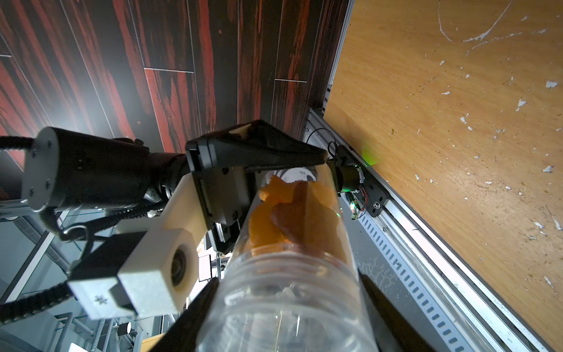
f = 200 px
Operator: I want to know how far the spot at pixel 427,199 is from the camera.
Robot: 34.5 centimetres
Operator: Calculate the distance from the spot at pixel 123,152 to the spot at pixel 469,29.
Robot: 44.3 centimetres
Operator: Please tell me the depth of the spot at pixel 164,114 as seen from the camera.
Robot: 56.2 centimetres
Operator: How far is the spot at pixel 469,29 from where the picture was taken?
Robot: 27.5 centimetres
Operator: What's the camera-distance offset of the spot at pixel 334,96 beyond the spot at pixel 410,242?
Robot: 19.2 centimetres
